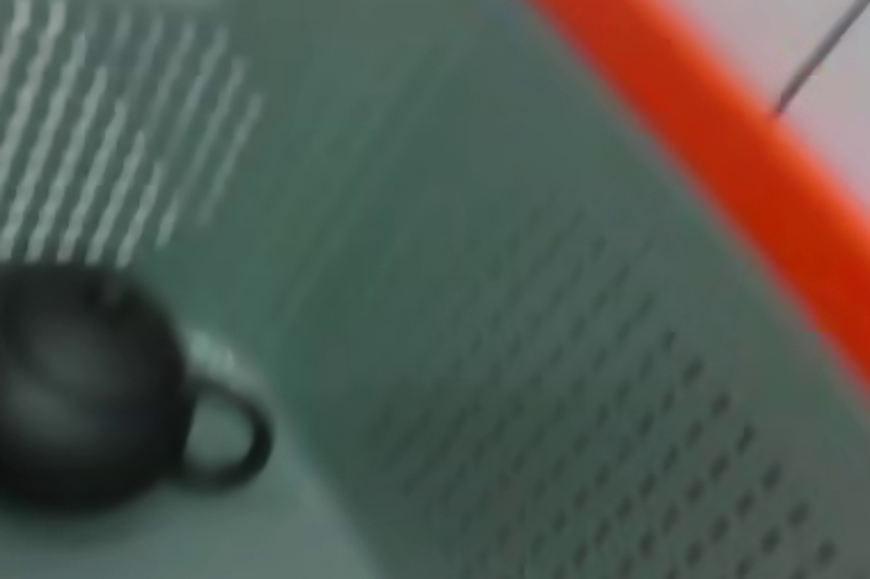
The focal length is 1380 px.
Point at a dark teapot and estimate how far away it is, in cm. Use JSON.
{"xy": [56, 406], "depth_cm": 38.2}
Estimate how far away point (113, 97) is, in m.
0.395
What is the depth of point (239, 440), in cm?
44.1
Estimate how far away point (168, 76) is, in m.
0.398
